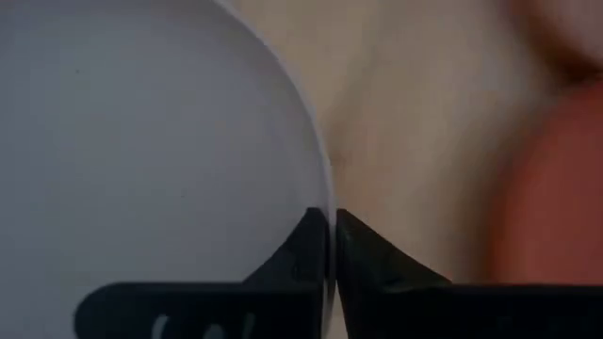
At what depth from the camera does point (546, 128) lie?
0.570 ft

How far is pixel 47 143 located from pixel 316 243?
0.108 meters

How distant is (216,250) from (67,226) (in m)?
0.057

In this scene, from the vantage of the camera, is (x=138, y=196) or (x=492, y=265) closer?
(x=138, y=196)

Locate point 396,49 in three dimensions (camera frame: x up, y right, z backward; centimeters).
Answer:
(6.2, 4.6, -15.2)

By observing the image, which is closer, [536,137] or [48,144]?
[48,144]

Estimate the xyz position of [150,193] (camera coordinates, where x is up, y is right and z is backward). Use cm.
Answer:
(-0.8, -6.0, -11.9)

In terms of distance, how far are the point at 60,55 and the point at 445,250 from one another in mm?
189

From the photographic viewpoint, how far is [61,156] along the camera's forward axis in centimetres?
11.4

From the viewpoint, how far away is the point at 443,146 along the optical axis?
6.26 inches

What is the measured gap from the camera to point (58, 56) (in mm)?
110

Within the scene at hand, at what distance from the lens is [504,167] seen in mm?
170

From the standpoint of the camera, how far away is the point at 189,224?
11.9 cm

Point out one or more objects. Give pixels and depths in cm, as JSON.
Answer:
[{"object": "grey-white plate", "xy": [151, 141], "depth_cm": 11.7}]

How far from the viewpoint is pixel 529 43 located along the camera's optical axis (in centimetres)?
17.6

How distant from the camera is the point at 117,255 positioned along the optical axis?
11.8 cm

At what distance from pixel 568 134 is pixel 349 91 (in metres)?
0.140

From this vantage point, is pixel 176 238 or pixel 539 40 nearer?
pixel 176 238
